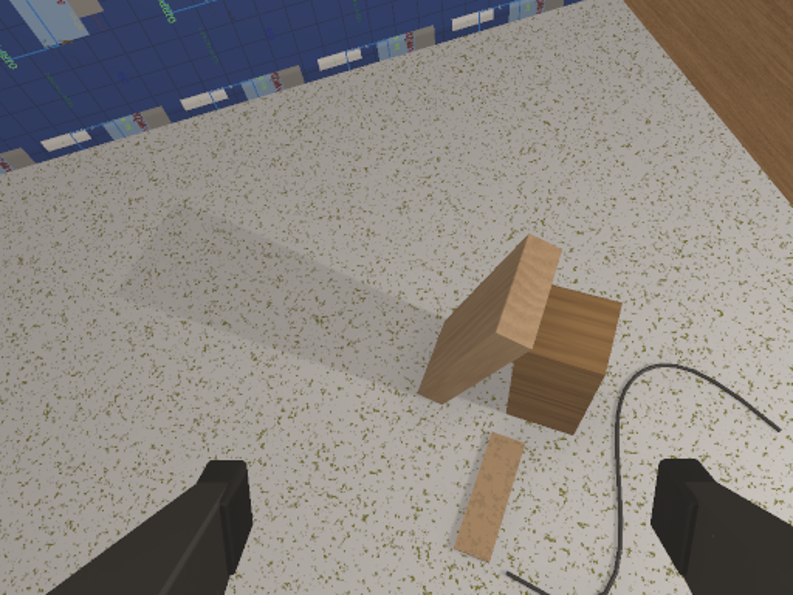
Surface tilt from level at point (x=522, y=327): 21°
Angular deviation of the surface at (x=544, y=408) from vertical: 0°
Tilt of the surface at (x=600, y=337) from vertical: 90°
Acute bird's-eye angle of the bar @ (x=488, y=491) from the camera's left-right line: 68°
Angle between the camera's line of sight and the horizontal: 60°
